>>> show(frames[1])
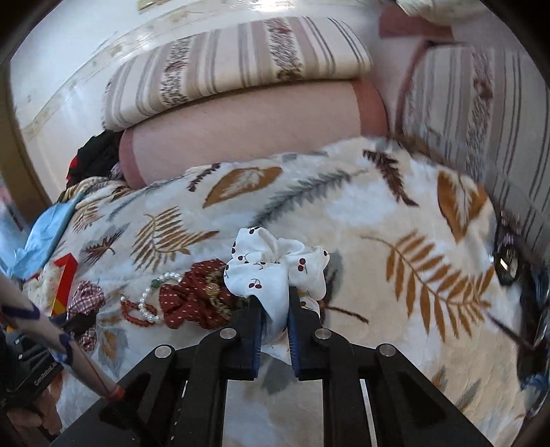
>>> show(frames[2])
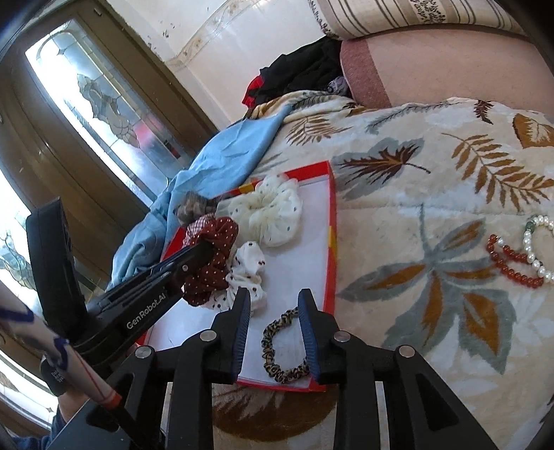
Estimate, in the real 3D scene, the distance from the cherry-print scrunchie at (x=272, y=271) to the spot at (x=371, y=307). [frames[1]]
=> About 12.8 cm
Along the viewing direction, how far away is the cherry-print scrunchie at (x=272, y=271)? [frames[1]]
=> About 11.0 cm
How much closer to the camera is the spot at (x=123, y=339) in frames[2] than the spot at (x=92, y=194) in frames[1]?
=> 40.9 cm
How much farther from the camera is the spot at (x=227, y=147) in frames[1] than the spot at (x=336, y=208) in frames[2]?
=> 23.8 cm
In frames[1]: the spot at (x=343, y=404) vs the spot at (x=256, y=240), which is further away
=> The spot at (x=256, y=240)
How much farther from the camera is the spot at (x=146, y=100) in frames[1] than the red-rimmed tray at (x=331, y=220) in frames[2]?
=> 16.5 cm
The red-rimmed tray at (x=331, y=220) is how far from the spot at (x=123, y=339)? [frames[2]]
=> About 19.1 cm
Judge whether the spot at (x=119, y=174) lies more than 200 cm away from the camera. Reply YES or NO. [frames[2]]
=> NO
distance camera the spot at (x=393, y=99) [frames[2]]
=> About 39.0 cm
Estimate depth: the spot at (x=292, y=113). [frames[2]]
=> About 52.9 cm
